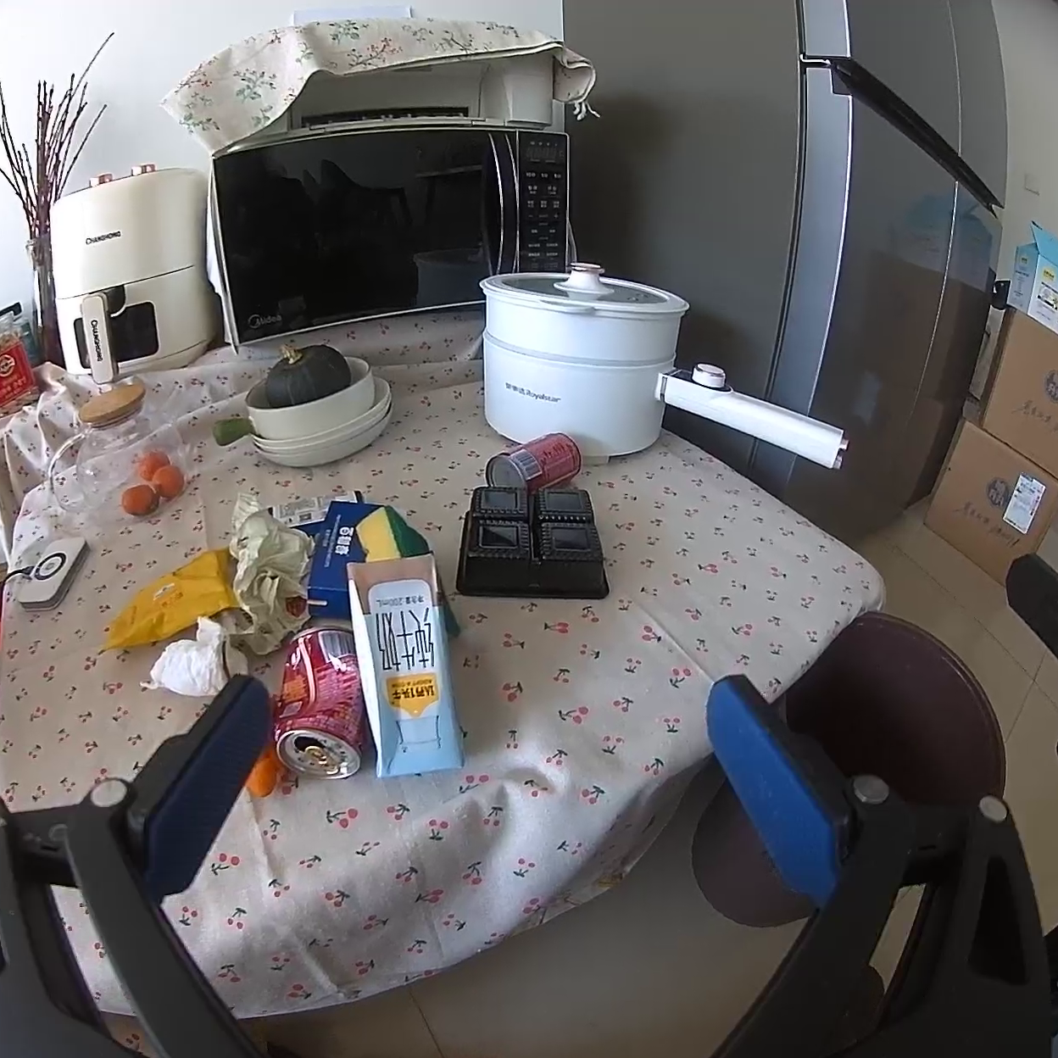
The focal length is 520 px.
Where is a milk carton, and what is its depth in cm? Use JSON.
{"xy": [406, 670], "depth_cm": 26.8}
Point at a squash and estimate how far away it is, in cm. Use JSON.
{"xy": [308, 375], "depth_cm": 52.3}
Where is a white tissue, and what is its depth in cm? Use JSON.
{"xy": [192, 666], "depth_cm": 28.0}
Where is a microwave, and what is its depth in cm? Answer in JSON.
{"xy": [392, 230], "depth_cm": 54.4}
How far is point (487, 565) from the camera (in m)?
0.38
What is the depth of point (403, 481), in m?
0.52
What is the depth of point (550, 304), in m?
0.45
